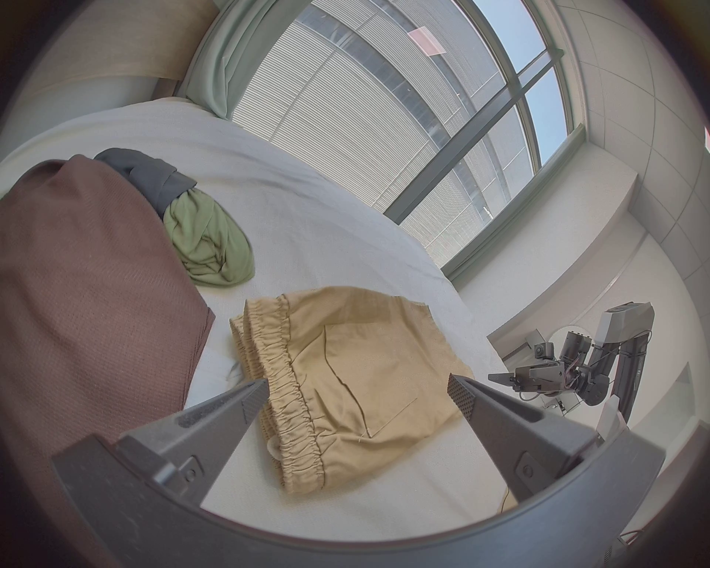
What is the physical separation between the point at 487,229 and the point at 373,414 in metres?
2.131

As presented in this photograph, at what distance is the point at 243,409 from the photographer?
0.215 feet

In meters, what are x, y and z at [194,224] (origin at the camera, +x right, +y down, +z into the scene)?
(-0.174, -0.065, 0.164)

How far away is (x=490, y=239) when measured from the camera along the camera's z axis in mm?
1707

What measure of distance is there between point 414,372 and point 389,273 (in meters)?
0.321

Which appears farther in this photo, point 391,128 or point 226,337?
point 391,128

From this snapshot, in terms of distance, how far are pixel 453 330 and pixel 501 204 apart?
1.867 meters

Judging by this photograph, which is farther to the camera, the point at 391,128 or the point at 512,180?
the point at 512,180

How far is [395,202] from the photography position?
57.34 inches

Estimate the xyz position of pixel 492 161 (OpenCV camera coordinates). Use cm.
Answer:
(118.8, -105.8, 124.7)

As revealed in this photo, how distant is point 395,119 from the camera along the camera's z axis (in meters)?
0.974

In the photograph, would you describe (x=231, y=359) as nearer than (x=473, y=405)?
No

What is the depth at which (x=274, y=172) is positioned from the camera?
495 mm

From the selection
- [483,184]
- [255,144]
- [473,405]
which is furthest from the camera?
[483,184]

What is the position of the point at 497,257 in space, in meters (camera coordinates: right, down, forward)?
(1.486, -0.276, 1.707)

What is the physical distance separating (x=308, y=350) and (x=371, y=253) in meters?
0.433

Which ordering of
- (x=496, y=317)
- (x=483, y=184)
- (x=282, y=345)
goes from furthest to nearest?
(x=496, y=317) → (x=483, y=184) → (x=282, y=345)

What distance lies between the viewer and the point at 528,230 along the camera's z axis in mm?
1488

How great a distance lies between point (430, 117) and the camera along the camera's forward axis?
100.1 centimetres

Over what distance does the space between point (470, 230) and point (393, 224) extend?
1.031 meters

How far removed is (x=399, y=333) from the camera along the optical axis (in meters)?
0.326

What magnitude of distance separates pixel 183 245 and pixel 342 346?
20.5 centimetres

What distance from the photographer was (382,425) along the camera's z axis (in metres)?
0.159
